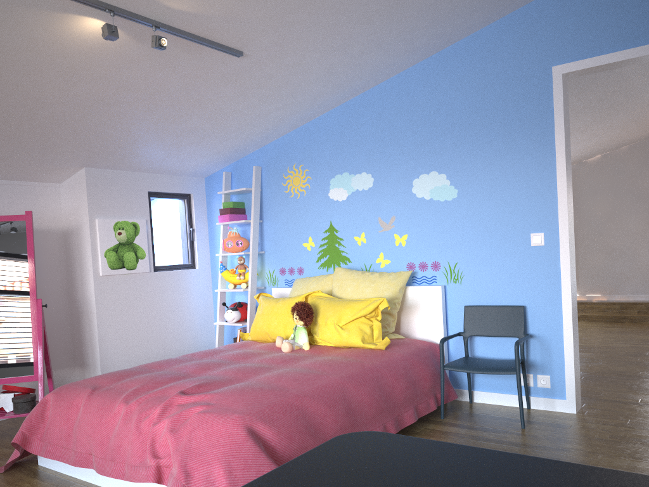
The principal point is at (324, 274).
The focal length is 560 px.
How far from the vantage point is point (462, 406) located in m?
3.76

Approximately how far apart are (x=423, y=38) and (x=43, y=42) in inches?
87.0

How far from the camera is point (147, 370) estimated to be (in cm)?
330

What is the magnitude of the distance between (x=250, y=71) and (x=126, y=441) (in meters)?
2.24

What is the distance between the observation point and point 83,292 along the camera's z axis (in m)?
4.42

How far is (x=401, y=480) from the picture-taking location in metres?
0.83

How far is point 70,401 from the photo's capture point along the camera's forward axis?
2.96 m

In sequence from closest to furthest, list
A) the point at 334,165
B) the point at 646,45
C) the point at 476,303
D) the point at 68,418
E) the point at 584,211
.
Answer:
the point at 68,418 < the point at 646,45 < the point at 476,303 < the point at 334,165 < the point at 584,211

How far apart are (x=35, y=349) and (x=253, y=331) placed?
145cm

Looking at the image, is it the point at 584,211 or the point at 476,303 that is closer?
the point at 476,303

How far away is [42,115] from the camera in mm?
3351

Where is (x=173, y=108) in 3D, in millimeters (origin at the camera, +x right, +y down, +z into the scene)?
(-991, -1090, 3679)

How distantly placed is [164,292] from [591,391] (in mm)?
3451

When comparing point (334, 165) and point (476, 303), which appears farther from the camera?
point (334, 165)

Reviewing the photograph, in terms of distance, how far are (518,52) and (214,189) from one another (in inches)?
113

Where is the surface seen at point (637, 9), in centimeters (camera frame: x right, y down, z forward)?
(175, -148, 314)

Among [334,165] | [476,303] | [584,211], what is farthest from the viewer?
[584,211]

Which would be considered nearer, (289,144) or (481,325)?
(481,325)

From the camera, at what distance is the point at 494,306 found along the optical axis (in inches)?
145

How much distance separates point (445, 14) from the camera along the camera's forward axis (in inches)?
132

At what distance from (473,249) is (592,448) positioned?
144 cm

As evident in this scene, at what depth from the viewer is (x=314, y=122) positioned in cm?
448

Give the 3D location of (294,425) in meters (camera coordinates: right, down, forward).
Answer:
(-0.13, 0.67, 2.48)
